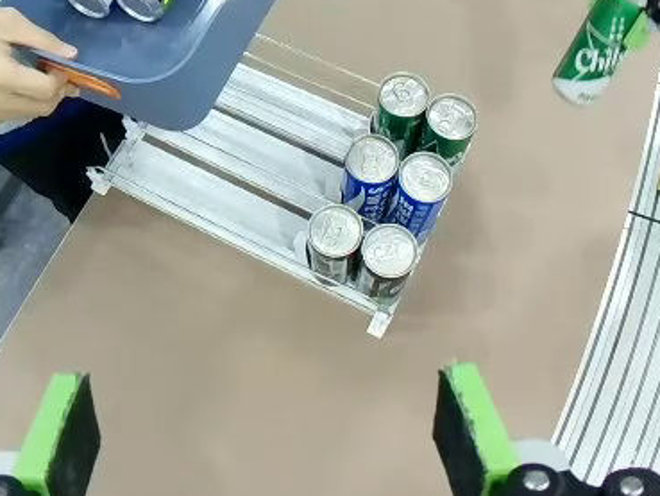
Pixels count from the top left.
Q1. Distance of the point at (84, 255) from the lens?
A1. ~27.9 inches

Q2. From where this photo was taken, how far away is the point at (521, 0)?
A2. ~32.8 inches

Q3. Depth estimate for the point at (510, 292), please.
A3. ~28.0 inches

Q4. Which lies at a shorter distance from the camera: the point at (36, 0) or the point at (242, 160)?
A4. the point at (36, 0)

